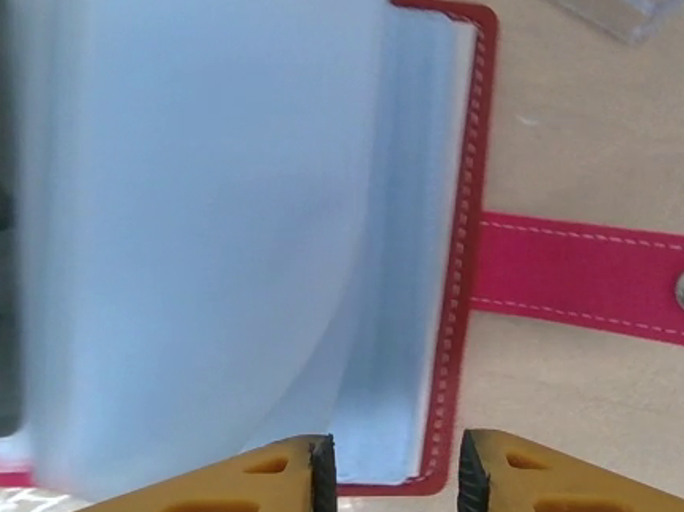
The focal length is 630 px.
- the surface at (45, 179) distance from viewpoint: 0.121 m.
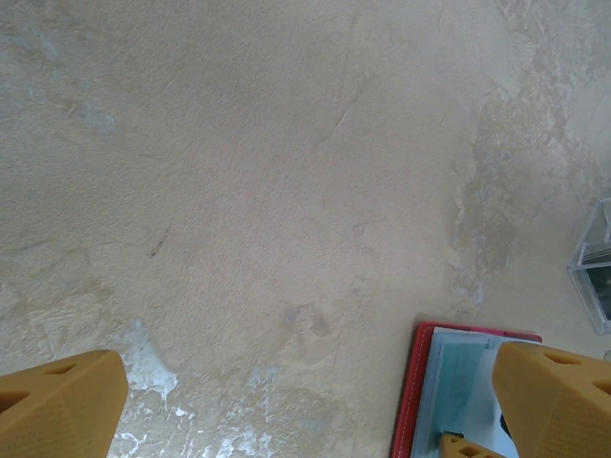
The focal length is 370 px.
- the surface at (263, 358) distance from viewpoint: 0.179 m.
